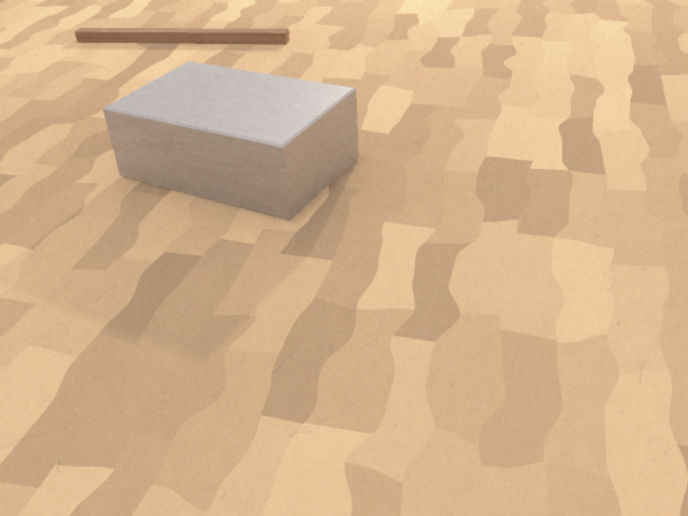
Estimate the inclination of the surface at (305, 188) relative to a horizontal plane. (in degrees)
about 90 deg
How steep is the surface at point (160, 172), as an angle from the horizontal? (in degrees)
about 90 deg
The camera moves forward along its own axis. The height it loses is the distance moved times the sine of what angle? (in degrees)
about 36 deg
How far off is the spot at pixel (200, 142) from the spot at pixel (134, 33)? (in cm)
about 21.5 cm
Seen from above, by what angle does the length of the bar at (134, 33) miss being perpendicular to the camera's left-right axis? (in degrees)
about 78 deg
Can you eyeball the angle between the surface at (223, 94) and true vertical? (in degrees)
about 90 deg
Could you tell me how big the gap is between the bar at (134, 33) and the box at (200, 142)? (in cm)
about 11.4 cm
